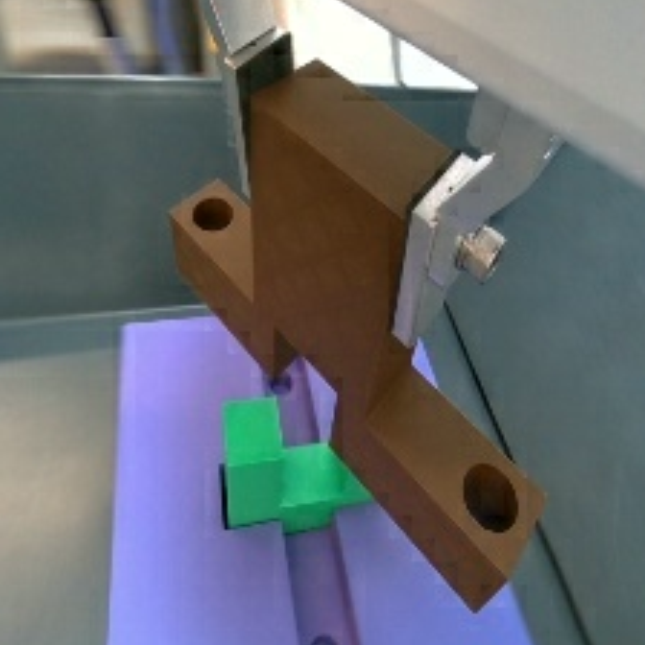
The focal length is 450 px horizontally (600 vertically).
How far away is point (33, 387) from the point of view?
0.351 m

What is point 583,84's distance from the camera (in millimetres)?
66

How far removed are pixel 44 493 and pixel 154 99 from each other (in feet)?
0.764

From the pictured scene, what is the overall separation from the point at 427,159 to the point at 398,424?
7.4cm

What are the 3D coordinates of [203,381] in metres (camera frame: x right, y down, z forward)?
(-0.084, 0.031, 0.316)

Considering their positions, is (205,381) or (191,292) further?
(191,292)

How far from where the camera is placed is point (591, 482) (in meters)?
0.335

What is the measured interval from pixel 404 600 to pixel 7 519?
26.6 centimetres

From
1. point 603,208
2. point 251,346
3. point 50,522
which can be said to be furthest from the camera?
point 603,208

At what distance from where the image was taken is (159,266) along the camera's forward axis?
1.315 ft

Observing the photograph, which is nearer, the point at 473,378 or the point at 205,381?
the point at 205,381

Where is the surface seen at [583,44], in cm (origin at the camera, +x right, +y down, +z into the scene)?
(3.7, -2.9, 6.4)

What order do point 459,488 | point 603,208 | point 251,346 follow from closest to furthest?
1. point 459,488
2. point 251,346
3. point 603,208

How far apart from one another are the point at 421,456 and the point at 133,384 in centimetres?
22.0

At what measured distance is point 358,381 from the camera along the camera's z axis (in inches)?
6.14

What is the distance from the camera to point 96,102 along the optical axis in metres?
0.331

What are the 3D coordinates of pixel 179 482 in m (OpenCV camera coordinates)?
(-0.088, 0.075, 0.275)

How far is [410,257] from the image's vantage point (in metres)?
0.117

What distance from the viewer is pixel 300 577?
0.277 metres

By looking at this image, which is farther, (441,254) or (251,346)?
(251,346)

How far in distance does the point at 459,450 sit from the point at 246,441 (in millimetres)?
116

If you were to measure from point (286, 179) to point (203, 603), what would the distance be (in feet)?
0.620

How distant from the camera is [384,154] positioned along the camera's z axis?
0.128 metres
